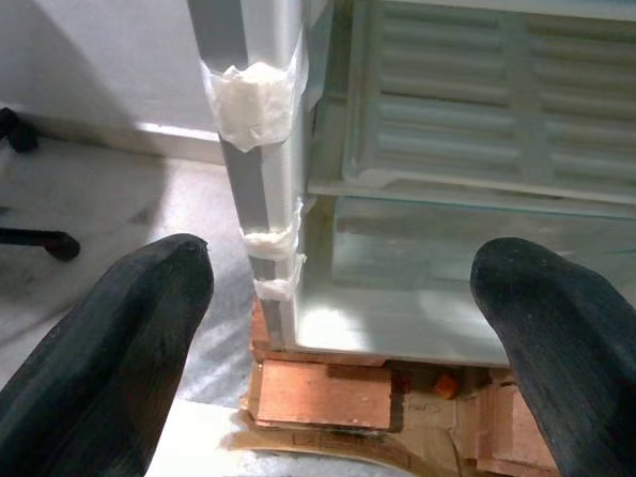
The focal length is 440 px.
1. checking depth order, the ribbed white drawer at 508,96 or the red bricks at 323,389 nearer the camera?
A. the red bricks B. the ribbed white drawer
B
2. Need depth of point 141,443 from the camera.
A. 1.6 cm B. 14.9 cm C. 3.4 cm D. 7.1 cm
D
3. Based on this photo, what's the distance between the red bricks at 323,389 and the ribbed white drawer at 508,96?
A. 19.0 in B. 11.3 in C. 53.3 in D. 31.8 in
A
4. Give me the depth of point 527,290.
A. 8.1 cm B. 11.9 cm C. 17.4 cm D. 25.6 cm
A
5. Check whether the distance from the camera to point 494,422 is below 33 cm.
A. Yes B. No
B
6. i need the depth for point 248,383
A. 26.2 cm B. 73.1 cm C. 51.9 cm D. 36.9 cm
B
